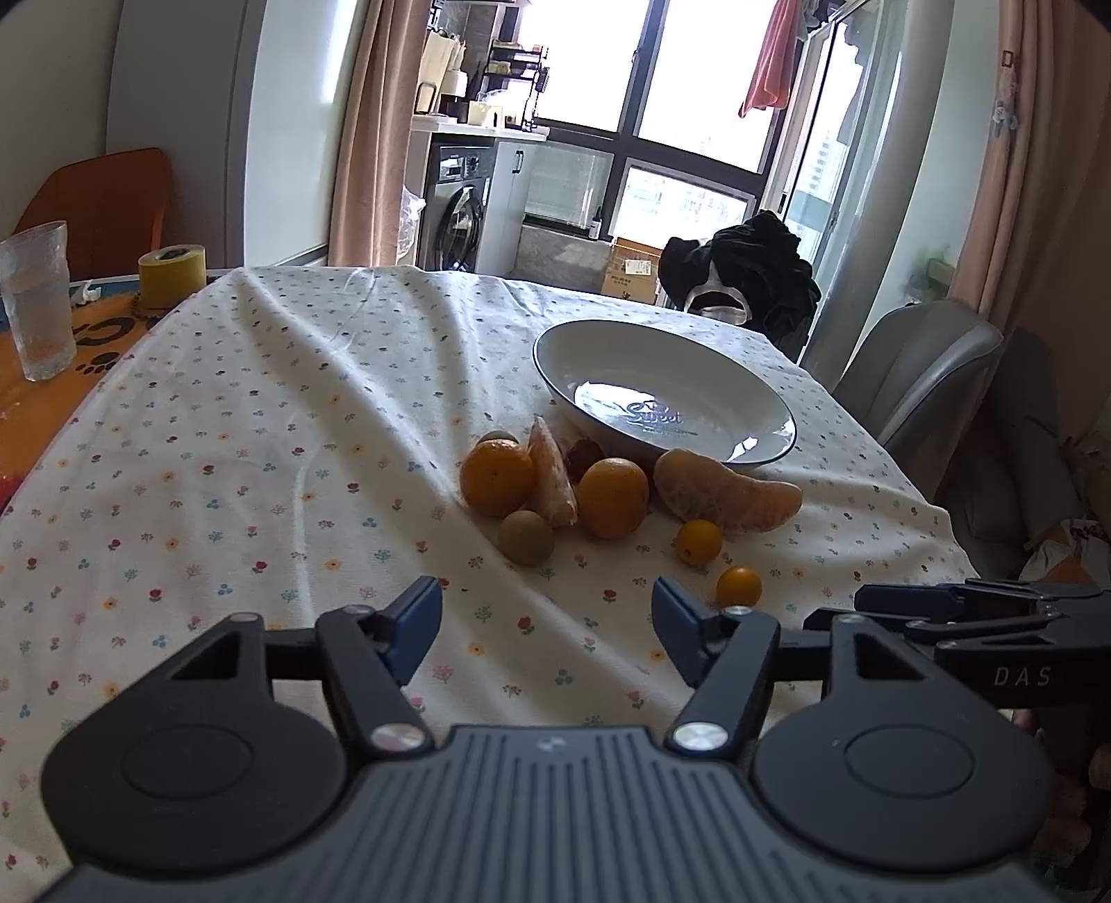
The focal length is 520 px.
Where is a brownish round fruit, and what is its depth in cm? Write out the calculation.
Position in the image: (526, 536)
Edges: (502, 519), (548, 558)
Span in the image = √((548 − 502)² + (558 − 519)²) = 60 px
Physical span ≈ 2.9 cm
Distance = focal length × physical span / span in the image = 520 × 2.9 / 60 = 25.1 cm
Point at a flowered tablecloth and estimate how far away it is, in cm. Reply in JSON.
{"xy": [244, 451], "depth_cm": 26.3}
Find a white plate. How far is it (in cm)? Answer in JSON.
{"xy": [783, 410], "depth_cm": 37.6}
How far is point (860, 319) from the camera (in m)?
1.190
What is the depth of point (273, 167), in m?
0.817
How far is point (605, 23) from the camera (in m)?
2.052
